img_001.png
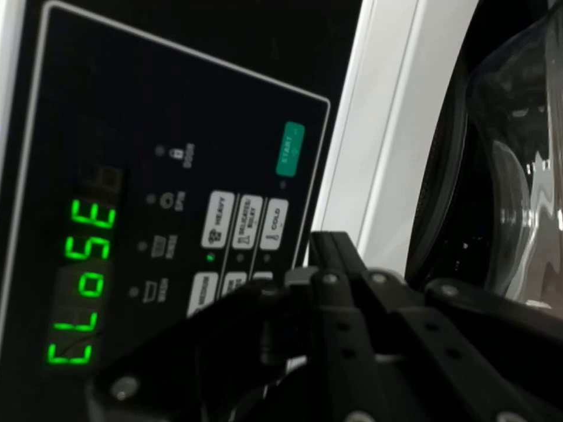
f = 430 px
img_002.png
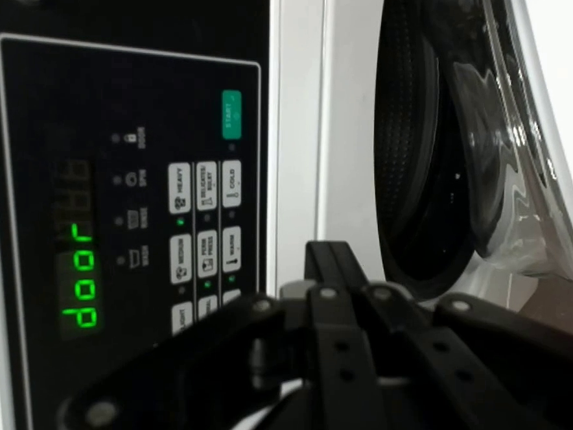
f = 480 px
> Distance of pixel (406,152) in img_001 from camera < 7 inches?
no
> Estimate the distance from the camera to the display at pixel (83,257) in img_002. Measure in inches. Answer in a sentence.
The camera's distance to the display at pixel (83,257) in img_002 comes out to 7.5 inches.
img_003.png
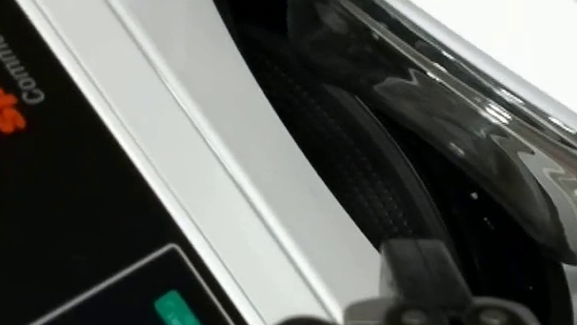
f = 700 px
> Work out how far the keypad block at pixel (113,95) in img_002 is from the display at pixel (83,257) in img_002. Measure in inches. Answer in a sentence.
The straight-line distance between the keypad block at pixel (113,95) in img_002 and the display at pixel (83,257) in img_002 is 2.7 inches.
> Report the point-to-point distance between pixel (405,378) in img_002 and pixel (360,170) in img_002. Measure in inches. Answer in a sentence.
Pixel (360,170) in img_002 lies at a distance from pixel (405,378) in img_002 of about 9.1 inches.
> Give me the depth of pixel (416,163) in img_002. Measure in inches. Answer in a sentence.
Pixel (416,163) in img_002 has a depth from the camera of 28.7 inches.
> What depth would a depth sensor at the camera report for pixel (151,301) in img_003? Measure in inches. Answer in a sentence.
Looking through the camera, pixel (151,301) in img_003 is about 9.1 inches away.
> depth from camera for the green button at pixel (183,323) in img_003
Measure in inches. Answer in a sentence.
The camera's distance to the green button at pixel (183,323) in img_003 comes out to 9.3 inches.
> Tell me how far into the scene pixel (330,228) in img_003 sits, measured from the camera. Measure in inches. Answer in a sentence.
The distance between the lens and pixel (330,228) in img_003 is 12.7 inches.
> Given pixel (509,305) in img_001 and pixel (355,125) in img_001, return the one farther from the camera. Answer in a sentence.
Of pixel (509,305) in img_001 and pixel (355,125) in img_001, the one sitting further away is pixel (355,125) in img_001.
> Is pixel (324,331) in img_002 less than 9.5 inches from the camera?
yes
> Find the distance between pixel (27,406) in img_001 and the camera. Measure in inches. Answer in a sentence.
The scene depth at pixel (27,406) in img_001 is 5.5 inches.
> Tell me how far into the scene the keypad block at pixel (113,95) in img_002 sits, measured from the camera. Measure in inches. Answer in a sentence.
Seen from the camera, the keypad block at pixel (113,95) in img_002 lies at a depth of 7.5 inches.
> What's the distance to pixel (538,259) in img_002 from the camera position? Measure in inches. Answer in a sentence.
From where the picture was taken, pixel (538,259) in img_002 is about 16.7 inches away.
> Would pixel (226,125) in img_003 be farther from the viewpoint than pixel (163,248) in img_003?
yes
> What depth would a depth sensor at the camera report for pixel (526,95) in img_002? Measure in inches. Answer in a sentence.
Pixel (526,95) in img_002 sits 12.4 inches from the camera.
